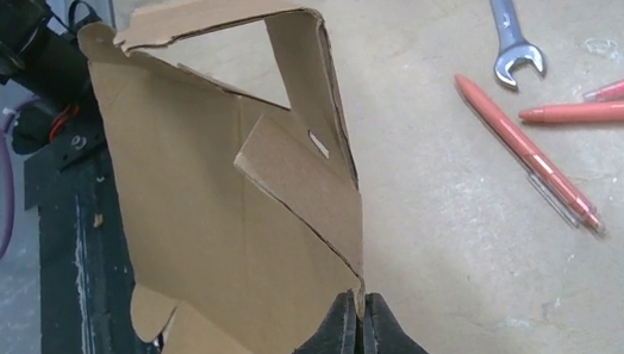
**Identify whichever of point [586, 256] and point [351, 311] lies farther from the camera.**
point [586, 256]

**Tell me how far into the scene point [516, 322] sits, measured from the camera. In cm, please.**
28.0

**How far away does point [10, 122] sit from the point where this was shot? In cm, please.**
62.1

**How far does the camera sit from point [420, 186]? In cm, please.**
34.6

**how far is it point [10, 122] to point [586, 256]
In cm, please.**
61.1

